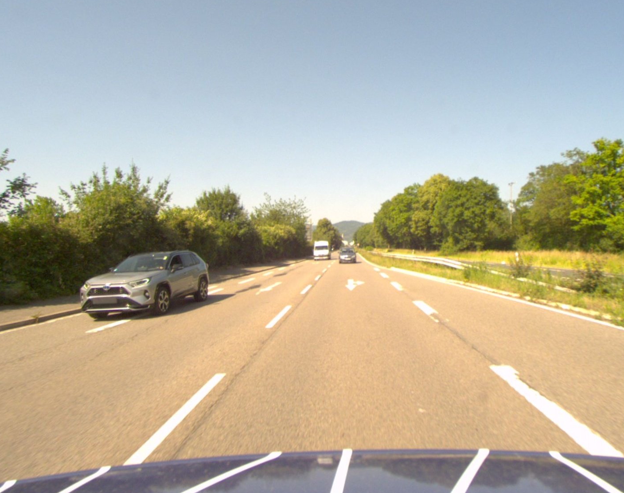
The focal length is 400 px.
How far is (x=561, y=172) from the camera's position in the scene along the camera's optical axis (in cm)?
4387

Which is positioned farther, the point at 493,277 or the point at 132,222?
the point at 132,222

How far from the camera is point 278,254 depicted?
159 ft

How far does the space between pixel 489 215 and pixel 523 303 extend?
173 feet

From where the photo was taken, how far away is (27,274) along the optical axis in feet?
46.2

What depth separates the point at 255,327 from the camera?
8.90 meters

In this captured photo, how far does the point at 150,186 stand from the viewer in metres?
22.4

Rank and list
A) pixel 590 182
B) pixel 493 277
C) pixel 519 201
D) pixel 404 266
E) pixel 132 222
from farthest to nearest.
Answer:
pixel 519 201 → pixel 590 182 → pixel 404 266 → pixel 132 222 → pixel 493 277

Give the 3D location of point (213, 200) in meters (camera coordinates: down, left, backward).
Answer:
(-3.85, 8.01, -34.80)

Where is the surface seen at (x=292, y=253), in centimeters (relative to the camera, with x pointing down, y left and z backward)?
(92, 226, -5569)

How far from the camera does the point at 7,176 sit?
39.1ft

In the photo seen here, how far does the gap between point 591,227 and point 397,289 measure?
36372 millimetres

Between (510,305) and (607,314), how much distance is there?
279 centimetres

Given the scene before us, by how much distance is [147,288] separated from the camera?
1034 centimetres

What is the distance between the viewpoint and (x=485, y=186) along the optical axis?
58136 millimetres

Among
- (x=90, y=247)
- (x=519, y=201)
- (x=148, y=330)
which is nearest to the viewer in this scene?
(x=148, y=330)

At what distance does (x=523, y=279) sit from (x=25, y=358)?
489 inches

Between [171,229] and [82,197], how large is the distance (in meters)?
4.43

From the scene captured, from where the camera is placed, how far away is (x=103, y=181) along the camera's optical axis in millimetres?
21217

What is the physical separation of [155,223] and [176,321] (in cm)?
1192

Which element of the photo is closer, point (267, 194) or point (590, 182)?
point (590, 182)

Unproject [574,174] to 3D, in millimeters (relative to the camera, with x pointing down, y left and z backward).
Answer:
(-8498, -31130, -44824)

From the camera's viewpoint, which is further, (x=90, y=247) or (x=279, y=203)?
(x=279, y=203)
